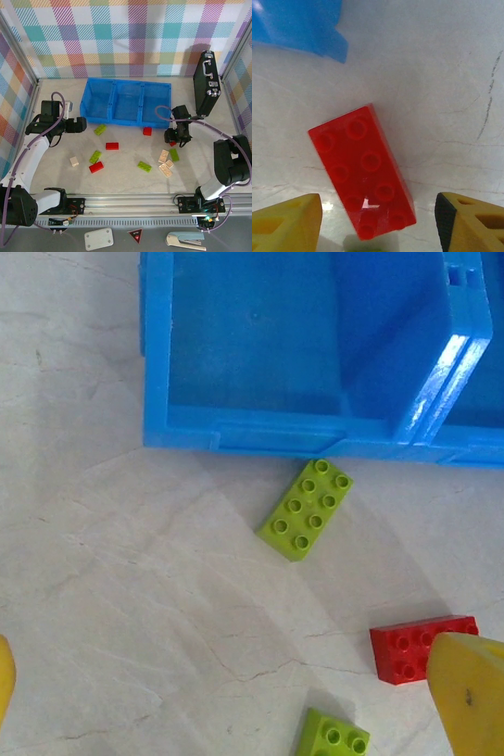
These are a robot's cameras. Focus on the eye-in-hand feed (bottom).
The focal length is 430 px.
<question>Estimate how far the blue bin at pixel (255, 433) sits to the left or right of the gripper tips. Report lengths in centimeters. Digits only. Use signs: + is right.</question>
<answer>2.1</answer>
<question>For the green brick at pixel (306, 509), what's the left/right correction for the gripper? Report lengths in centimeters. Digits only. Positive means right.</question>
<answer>5.6</answer>
